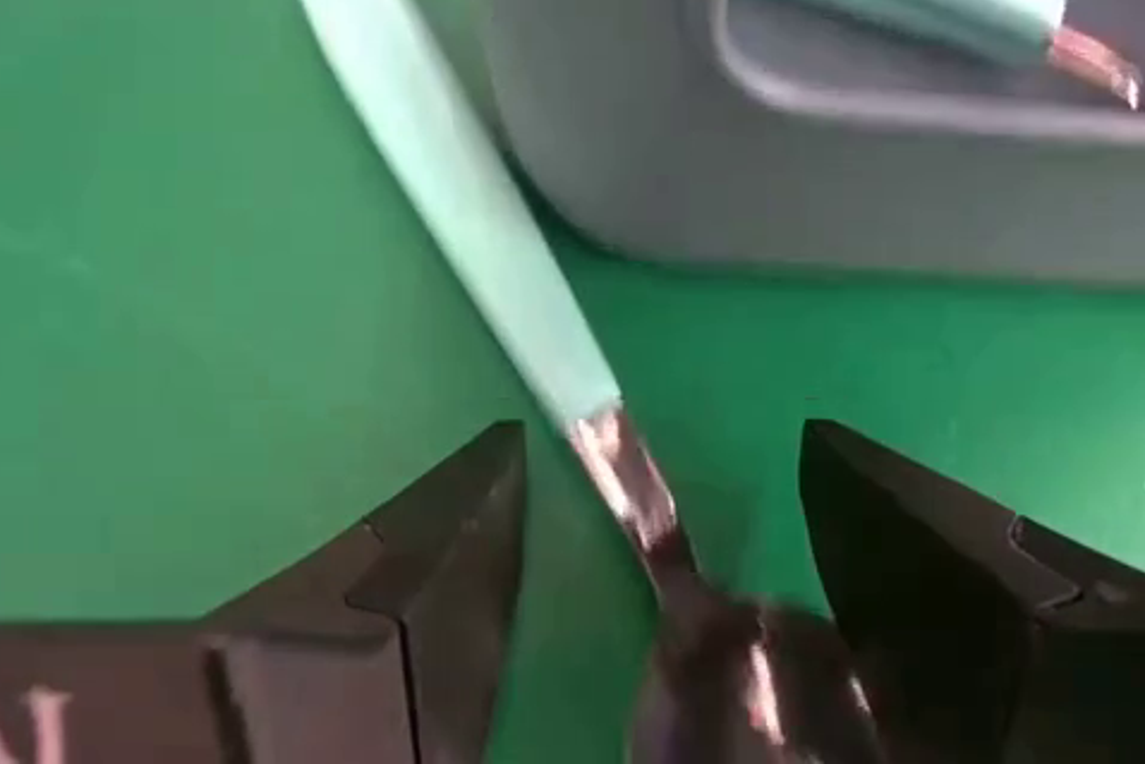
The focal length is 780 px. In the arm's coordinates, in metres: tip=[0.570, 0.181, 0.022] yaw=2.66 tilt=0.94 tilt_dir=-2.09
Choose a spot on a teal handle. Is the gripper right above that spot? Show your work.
Teal handle: pixel (449, 168)
Where the gripper would land: (677, 479)
Offset right in the image ≈ -0.035 m
Offset up in the image ≈ 0.041 m
Image right, in the arm's axes = (cos(yaw), sin(yaw)) = (cos(2.66), sin(2.66)) = (-0.886, 0.463)
Image up, in the arm's axes = (-sin(yaw), cos(yaw)) = (-0.463, -0.886)
Move = offset right × image right + offset up × image up = -0.035 × (-0.886, 0.463) + 0.041 × (-0.463, -0.886) = (0.012, -0.053) m
Goal = tip + move = (0.570, 0.181) + (0.012, -0.053) = (0.582, 0.128) m
Distance to move = √(0.012² + (-0.053)²) = 0.054 m
Lined up (within 0.02 m)? 0.054 ≥ 0.02, so no
